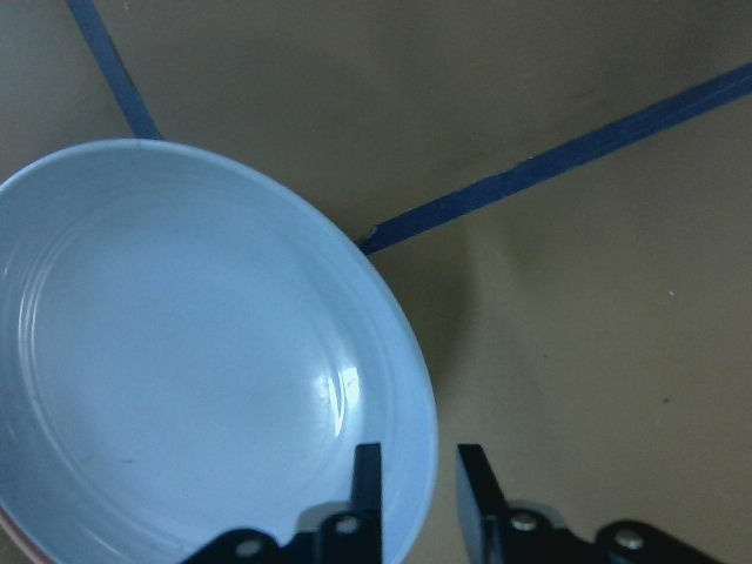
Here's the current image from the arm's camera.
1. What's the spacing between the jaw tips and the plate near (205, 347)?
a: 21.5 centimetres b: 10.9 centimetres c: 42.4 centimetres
b
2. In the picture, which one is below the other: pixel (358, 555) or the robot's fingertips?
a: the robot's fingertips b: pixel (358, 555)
b
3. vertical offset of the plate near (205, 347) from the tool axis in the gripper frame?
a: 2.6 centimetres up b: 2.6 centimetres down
a
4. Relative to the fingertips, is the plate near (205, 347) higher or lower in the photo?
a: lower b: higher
b
